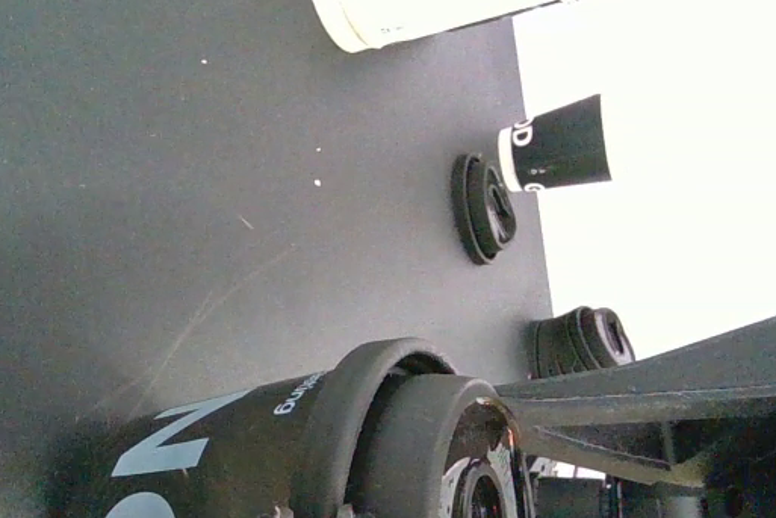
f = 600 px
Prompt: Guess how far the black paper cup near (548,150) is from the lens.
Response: Approximately 0.54 m.

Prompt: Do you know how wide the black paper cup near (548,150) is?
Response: Approximately 0.09 m.

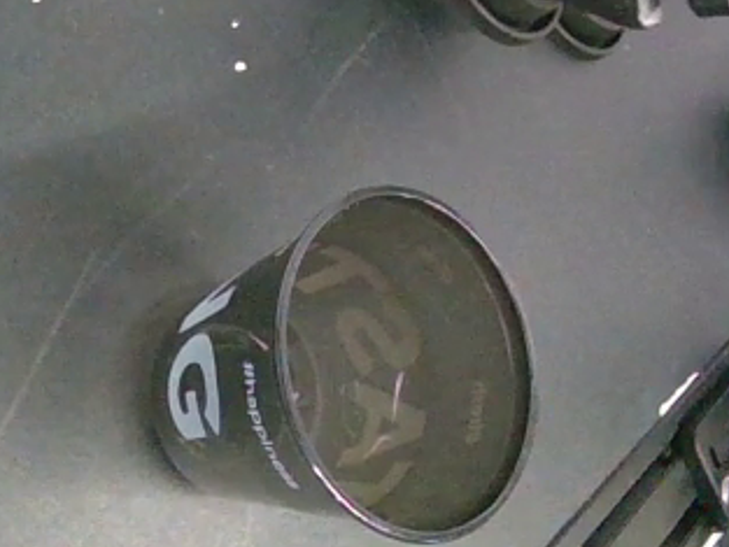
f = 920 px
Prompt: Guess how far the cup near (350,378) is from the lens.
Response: Approximately 0.30 m.

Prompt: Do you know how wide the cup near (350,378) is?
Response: Approximately 0.10 m.

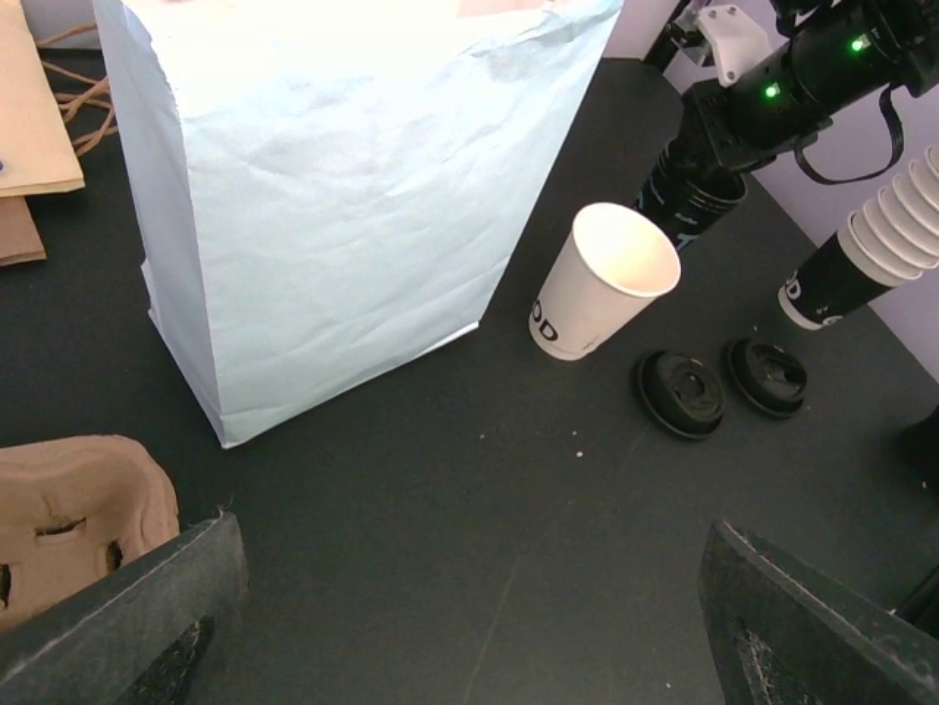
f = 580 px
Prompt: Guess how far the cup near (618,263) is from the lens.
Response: Approximately 0.46 m.

